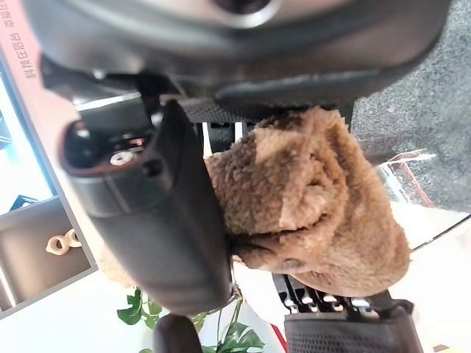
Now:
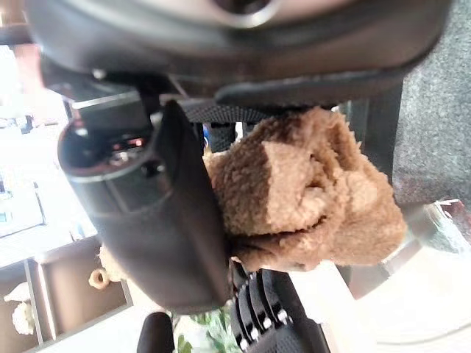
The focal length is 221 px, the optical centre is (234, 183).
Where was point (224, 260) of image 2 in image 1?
on the gripper
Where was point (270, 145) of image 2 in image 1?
moved
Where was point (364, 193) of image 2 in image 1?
moved
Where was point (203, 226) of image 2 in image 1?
on the gripper
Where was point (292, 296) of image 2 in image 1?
hidden
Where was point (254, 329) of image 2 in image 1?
hidden
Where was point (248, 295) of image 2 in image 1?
hidden
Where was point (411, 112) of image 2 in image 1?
hidden
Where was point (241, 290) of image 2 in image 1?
hidden
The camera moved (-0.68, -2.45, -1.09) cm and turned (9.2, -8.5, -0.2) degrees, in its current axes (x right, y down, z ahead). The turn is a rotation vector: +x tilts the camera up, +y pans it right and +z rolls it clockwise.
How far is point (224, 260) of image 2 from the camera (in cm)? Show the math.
Same point in image 1: it moves with the camera, so can't triangulate
Depth by eye ≈ 8.4 cm
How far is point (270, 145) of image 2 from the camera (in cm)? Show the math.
Same point in image 1: it moved, so can't triangulate
Depth by eye ≈ 7.8 cm
